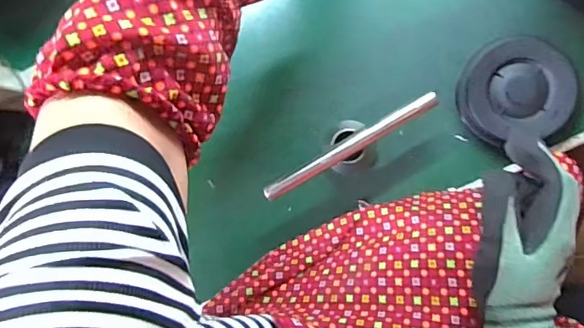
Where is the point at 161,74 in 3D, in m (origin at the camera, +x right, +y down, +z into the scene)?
(-0.088, -0.060, 0.320)

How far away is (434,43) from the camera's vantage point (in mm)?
556

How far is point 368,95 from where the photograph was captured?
22.27 inches

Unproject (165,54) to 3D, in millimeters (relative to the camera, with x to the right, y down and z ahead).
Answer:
(-86, -74, 323)

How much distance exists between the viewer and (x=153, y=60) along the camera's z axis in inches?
12.51

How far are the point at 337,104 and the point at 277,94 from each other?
2.93 inches

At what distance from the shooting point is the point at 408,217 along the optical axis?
47.1 centimetres

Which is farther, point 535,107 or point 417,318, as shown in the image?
point 535,107

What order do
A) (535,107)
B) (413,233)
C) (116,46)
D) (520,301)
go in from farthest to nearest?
(535,107) > (413,233) > (520,301) > (116,46)

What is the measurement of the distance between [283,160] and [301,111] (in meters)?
0.063

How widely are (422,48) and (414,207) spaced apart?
7.85 inches

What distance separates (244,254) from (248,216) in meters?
0.047

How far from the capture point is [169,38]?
30.9 cm

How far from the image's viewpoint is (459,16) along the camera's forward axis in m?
0.547

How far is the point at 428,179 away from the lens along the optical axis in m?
0.556

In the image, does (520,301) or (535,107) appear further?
(535,107)

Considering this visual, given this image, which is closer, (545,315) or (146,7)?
(146,7)

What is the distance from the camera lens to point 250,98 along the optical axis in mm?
581

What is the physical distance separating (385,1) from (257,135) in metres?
0.225

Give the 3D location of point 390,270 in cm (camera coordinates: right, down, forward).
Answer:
(9.2, 10.0, 44.6)

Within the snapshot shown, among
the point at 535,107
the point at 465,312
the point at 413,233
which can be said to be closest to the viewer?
the point at 465,312

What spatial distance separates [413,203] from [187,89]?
0.868ft

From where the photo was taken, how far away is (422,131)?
0.553 meters
